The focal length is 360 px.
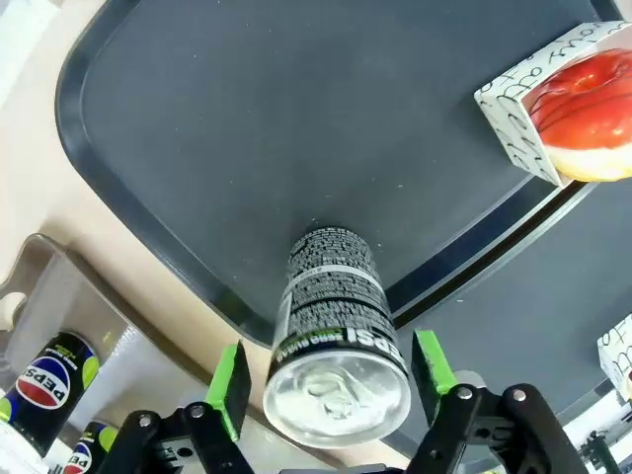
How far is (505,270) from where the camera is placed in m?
0.223

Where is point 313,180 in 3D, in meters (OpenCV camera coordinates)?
(-0.001, -0.035, 0.201)

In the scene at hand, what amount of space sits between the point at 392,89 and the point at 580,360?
30.0 centimetres

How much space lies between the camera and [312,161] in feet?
0.644

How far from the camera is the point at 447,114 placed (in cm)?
18.3

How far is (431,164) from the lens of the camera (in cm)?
19.5

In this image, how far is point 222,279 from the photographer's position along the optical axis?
0.751 feet

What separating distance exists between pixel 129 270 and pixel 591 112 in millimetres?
282

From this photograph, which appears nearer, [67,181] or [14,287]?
[67,181]

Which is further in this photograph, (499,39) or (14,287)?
(14,287)

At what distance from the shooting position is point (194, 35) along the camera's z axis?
16.7 cm

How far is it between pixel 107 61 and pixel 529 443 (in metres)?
0.264

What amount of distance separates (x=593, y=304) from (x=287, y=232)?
261 mm

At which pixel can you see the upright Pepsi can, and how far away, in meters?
(330, 297), 0.136 meters

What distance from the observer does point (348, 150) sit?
0.193m

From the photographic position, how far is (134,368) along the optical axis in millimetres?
268

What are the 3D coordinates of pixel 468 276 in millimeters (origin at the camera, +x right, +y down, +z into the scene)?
(103, 24, 226)

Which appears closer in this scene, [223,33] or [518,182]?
[223,33]
